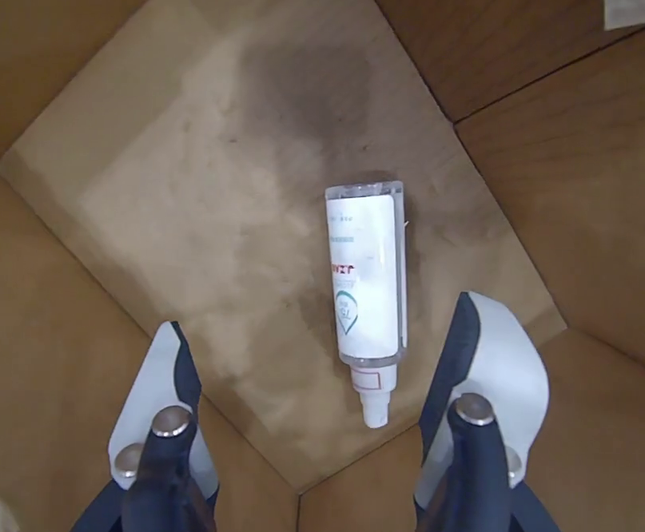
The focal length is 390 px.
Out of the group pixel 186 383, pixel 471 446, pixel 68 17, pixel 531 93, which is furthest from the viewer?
pixel 68 17

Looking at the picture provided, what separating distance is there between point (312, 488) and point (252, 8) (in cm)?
30.3

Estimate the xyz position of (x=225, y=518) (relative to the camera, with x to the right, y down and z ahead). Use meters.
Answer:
(-0.052, 0.135, 0.196)

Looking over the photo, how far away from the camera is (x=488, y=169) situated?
0.209m

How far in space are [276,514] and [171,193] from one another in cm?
20.7

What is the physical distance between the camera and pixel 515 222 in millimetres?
222

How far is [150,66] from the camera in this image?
0.717 ft

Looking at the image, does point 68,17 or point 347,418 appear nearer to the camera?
point 68,17

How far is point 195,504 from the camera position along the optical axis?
72 mm

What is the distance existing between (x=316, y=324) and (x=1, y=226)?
0.180m

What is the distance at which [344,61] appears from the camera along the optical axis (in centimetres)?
21.7

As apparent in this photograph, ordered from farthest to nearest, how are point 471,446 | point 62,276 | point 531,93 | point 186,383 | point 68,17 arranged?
point 62,276 > point 68,17 > point 531,93 > point 186,383 > point 471,446

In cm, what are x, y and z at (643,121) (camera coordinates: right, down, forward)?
(8.1, -3.7, 9.5)

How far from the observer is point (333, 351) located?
249 millimetres

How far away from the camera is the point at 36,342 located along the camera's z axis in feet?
0.578

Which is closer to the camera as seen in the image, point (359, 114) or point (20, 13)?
point (20, 13)

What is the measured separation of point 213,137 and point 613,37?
190mm

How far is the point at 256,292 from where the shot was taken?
24.3cm

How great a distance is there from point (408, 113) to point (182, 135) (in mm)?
127

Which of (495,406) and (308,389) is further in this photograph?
(308,389)

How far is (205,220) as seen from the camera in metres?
0.235

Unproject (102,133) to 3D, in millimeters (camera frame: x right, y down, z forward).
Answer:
(-125, -73, 226)

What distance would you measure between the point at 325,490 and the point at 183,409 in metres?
0.212
